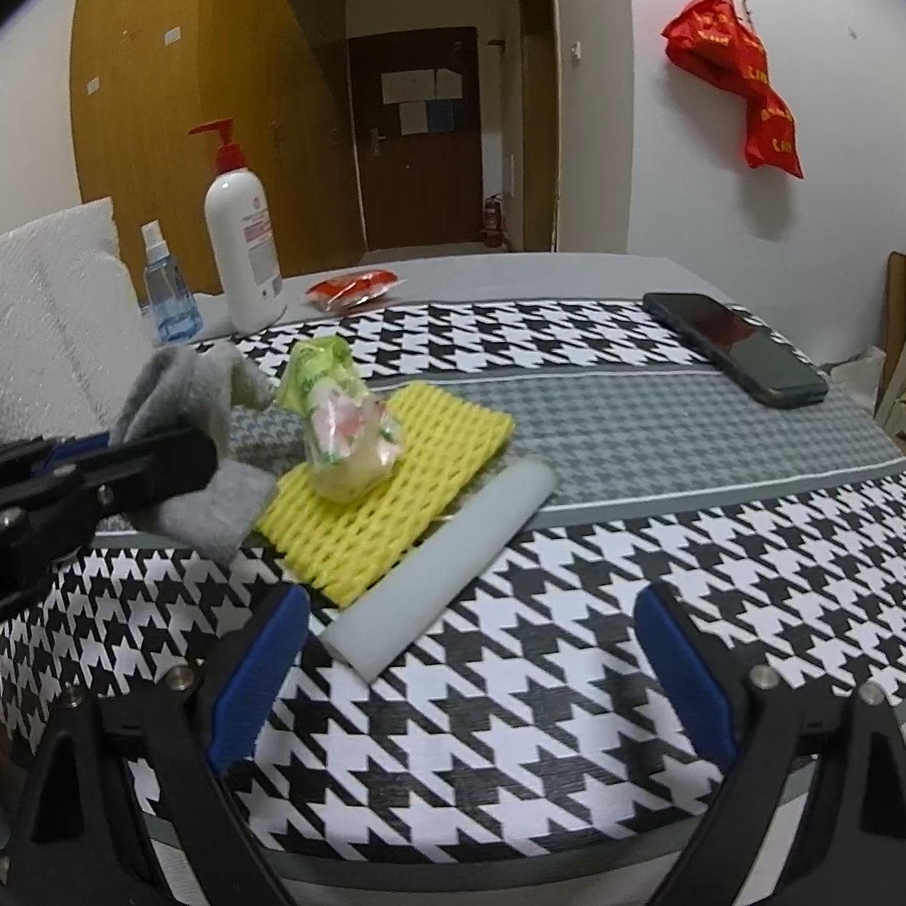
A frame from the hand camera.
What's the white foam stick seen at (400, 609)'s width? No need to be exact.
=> 2 cm
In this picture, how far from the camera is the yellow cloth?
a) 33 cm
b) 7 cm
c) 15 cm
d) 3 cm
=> c) 15 cm
